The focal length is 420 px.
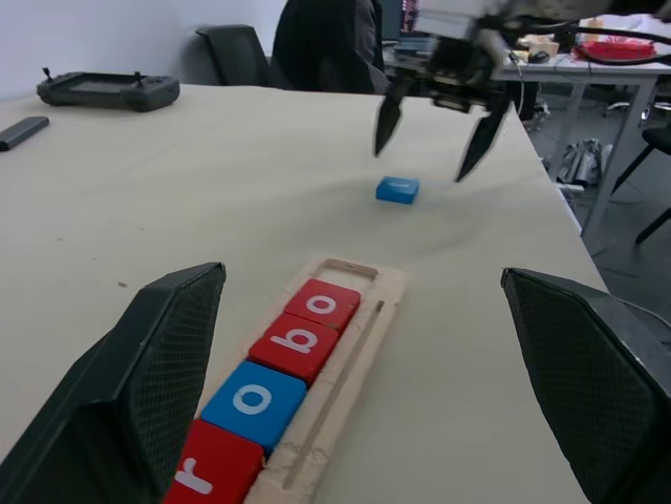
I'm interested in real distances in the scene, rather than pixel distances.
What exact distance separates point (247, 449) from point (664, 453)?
11.2cm

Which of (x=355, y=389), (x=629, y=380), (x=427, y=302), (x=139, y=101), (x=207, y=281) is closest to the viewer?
(x=629, y=380)

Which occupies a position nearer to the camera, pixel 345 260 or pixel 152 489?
pixel 152 489

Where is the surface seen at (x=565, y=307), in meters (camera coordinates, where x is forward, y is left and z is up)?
(0.076, -0.043, -0.010)

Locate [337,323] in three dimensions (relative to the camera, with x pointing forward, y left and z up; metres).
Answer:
(0.190, -0.001, -0.032)

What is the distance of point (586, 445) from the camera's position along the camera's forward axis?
2.74 inches

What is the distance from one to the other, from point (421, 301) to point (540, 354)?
0.140 m

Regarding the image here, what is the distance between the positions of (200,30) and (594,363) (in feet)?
3.881

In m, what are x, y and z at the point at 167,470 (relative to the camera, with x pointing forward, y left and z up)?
(0.069, 0.028, -0.037)

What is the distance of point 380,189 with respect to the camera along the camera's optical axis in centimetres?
32.5

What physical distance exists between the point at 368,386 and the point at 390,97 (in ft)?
0.819

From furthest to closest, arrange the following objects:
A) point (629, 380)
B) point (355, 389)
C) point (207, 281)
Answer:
point (355, 389) → point (207, 281) → point (629, 380)

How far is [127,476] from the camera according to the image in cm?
6.0

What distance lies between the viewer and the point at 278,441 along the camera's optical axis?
142 millimetres

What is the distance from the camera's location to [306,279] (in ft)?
0.751

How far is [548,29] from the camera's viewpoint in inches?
11.62

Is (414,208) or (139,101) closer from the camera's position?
(414,208)

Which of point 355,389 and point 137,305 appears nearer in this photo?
point 137,305

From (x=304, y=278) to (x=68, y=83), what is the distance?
23.65 inches

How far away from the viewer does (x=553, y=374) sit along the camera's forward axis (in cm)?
8.0

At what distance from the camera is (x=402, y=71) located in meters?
0.326

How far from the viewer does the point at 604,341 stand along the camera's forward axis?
0.066m

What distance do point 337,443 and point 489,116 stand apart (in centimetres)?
26.2
